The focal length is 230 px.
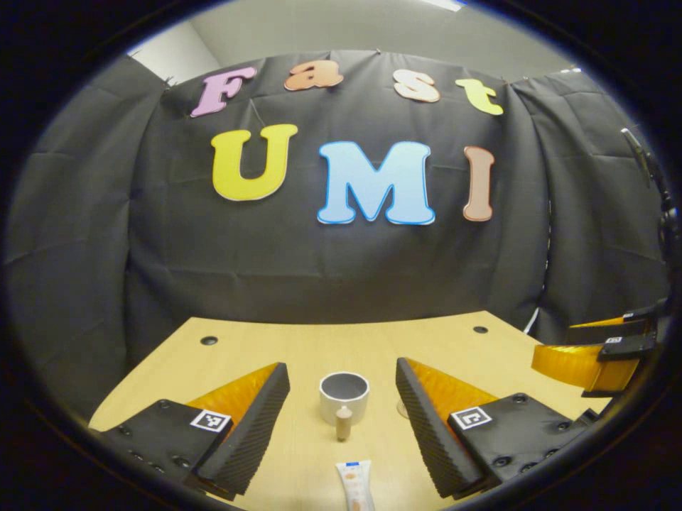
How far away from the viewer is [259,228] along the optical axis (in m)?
0.71

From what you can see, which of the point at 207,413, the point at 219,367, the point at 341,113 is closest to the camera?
the point at 207,413

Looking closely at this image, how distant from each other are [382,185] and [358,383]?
641mm

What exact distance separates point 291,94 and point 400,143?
1.527 feet

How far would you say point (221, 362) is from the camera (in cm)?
45.6

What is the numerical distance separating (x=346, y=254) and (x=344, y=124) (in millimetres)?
520

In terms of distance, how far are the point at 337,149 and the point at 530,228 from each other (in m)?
0.88

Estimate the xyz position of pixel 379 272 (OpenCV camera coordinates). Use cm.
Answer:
(13.0, 6.3, 75.0)

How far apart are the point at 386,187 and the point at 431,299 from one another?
47.7 cm

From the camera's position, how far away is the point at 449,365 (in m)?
0.48

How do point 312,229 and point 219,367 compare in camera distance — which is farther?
point 312,229

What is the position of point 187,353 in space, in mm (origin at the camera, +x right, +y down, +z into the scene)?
(-420, 299, 463)

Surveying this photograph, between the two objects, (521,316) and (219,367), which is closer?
(219,367)

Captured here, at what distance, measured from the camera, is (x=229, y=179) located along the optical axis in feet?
2.20

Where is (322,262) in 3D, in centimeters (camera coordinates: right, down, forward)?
(-6.1, 2.5, 73.6)

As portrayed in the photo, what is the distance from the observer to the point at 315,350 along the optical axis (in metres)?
0.57

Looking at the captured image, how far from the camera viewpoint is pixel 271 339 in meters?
0.61

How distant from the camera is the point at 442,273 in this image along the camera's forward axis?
757 millimetres

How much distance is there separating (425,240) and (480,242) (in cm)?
23.4

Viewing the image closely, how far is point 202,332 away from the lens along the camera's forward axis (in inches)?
23.48

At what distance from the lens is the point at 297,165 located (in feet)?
2.28

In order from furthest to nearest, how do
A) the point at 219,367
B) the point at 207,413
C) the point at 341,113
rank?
1. the point at 341,113
2. the point at 219,367
3. the point at 207,413

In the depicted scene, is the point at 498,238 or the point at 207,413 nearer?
the point at 207,413
